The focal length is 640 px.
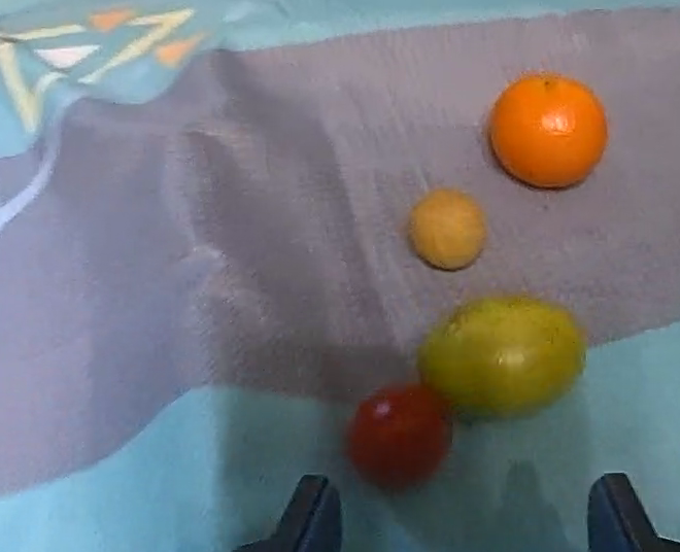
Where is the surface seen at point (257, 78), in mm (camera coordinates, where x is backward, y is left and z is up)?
(-253, 36, 81)

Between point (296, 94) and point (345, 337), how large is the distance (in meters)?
0.114

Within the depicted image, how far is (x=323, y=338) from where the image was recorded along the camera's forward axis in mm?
186

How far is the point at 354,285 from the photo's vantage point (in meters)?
0.206

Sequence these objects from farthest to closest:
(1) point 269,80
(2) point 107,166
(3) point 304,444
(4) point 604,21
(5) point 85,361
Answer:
(4) point 604,21 > (1) point 269,80 > (2) point 107,166 > (5) point 85,361 > (3) point 304,444

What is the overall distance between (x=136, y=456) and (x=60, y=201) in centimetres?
12.9

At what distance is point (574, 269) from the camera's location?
21.0 cm

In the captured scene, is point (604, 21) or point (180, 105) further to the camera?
point (604, 21)

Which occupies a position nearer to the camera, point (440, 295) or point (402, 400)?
point (402, 400)

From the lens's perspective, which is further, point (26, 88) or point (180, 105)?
point (26, 88)

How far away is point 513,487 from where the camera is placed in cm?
15.9

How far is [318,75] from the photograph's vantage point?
26.0 cm

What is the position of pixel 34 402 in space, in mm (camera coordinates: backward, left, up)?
(-184, 99, -37)

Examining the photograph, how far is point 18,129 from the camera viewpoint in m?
0.275

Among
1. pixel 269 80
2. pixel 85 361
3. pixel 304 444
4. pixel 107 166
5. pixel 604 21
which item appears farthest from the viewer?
pixel 604 21

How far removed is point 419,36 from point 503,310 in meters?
0.156

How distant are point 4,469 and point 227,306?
8.8cm

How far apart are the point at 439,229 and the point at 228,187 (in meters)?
0.070

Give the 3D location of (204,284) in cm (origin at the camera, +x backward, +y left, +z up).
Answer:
(-17.3, 3.8, -0.2)

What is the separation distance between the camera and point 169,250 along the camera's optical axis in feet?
0.616

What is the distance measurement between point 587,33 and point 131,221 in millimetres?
220

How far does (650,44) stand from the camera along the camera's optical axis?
0.273 m

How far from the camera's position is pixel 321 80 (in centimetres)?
25.9
